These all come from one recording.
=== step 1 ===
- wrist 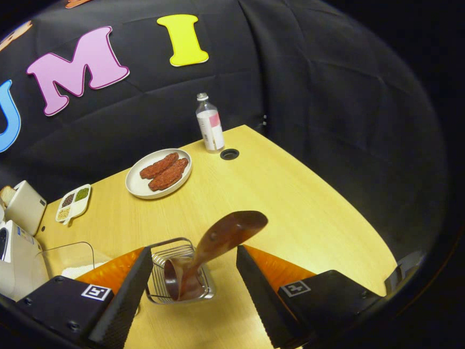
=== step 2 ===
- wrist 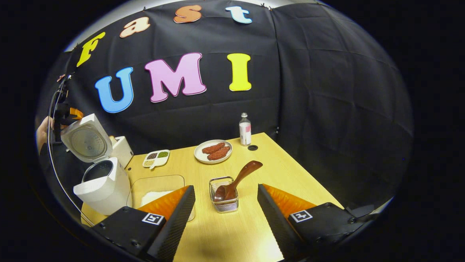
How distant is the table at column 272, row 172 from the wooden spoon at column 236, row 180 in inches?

around 9.1 inches

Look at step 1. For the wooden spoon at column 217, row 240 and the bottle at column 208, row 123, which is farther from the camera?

the bottle

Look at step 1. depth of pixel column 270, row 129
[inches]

around 35.1 inches

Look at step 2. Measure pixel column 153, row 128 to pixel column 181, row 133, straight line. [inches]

around 7.9 inches

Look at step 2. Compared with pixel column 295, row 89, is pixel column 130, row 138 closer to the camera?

yes

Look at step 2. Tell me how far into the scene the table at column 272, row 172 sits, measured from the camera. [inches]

around 18.7 inches

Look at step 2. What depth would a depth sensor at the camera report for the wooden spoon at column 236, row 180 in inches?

around 12.0 inches

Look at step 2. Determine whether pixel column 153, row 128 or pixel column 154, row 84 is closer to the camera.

pixel column 154, row 84

